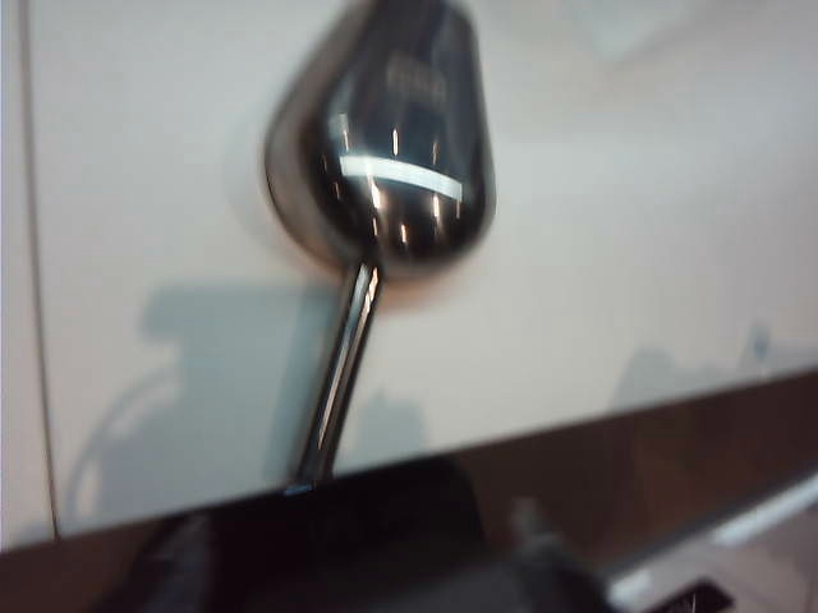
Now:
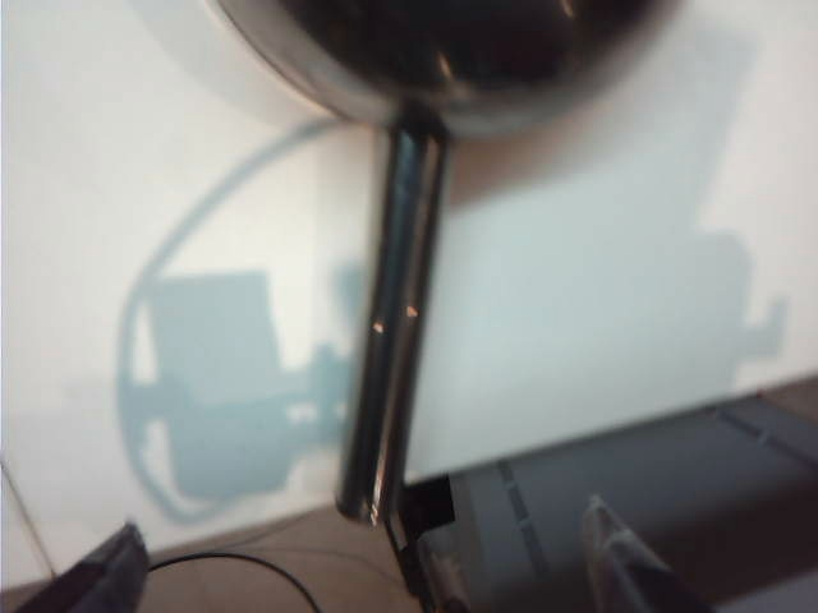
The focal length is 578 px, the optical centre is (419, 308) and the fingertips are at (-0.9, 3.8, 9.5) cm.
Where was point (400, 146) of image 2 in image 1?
[359, 275]
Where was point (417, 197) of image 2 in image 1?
[365, 301]
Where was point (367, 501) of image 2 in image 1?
[312, 464]
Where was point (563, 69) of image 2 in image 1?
[438, 249]
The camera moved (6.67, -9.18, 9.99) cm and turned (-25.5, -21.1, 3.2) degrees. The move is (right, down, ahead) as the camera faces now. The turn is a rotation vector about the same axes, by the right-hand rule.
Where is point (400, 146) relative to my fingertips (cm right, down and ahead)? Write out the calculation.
In image 1: (359, 275)
Lens distortion: small
Corrected for the turn = (359, 275) rotated by (25.5, 21.1, -3.2) degrees = (576, -21)
Shift in x = 576 − 400 = 176 px
Pixels from centre = 576 − 419 = 157 px
Depth = (focal length × move right − pixels from centre × move ahead) ÷ shift = (578 × 6.67 − 157 × 9.99) ÷ 176 = (3855.26 − 1568.43) ÷ 176 = 2286.83 ÷ 176 = 13.0 cm
Right of the camera = (x − centre x) × depth ÷ focal length = (400 − 419) × 13.0 ÷ 578 = -0.4 cm
Down from the camera = (y − centre y) × depth ÷ focal length = (146 − 308) × 13.0 ÷ 578 = -3.6 cm
From the fingertips = (right, down, depth) − fingertips = (-0.4, -3.6, 13.0) − (-0.9, 3.8, 9.5) = (0.5, -7.4, 3.5) cm
Between the fingers? no
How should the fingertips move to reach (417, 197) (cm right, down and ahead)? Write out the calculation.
In image 1: (365, 301)
Lens distortion: small
Corrected for the turn = (365, 301) rotated by (25.5, 21.1, -3.2) degrees = (584, 12)
Shift in y = 12 − 197 = -185 px
Pixels from centre = 12 − 308 = -296 px
Depth = (focal length × move down − pixels from centre × move ahead) ÷ shift = (578 × (-9.18) − (-296) × 9.99) ÷ (-185) = (-5306.04 − (-2957.04)) ÷ (-185) = -2349 ÷ (-185) = 12.7 cm
Right of the camera = (x − centre x) × depth ÷ focal length = (417 − 419) × 12.7 ÷ 578 = 0.0 cm
Down from the camera = (y − centre y) × depth ÷ focal length = (197 − 308) × 12.7 ÷ 578 = -2.4 cm
From the fingertips = (right, down, depth) − fingertips = (0.0, -2.4, 12.7) − (-0.9, 3.8, 9.5) = (0.9, -6.2, 3.2) cm
Between the fingers? no
